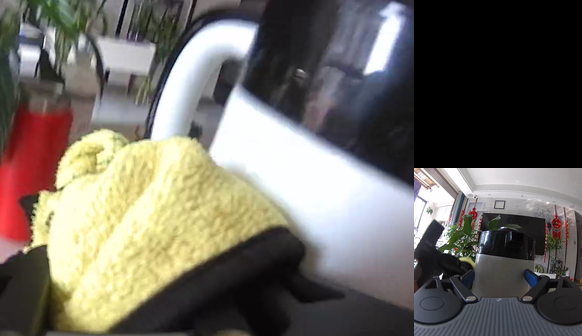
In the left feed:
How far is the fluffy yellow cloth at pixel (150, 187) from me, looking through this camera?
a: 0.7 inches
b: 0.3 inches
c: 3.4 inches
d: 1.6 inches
c
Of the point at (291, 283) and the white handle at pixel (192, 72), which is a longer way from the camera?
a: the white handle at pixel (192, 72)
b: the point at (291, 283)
a
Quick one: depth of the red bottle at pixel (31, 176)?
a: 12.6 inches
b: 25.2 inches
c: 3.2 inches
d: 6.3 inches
a
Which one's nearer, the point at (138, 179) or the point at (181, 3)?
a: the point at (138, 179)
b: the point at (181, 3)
a
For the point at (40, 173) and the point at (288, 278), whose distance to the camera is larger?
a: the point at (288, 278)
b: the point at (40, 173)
b
